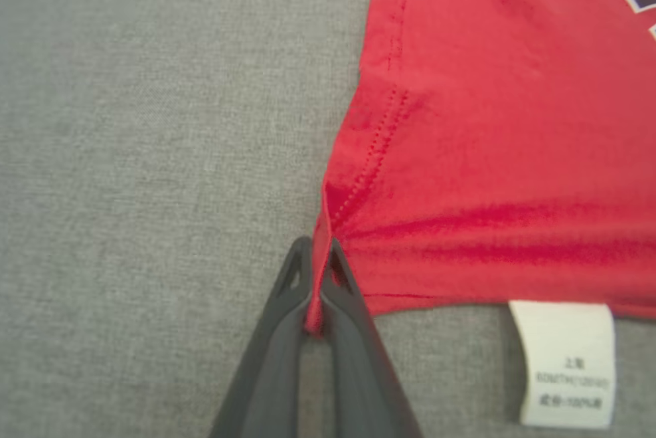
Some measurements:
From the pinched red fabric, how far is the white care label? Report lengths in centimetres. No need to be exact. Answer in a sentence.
The 3D distance between the pinched red fabric and the white care label comes to 7 centimeters.
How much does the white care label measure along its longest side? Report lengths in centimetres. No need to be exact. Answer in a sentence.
The actual length of the white care label is close to 3 centimeters.
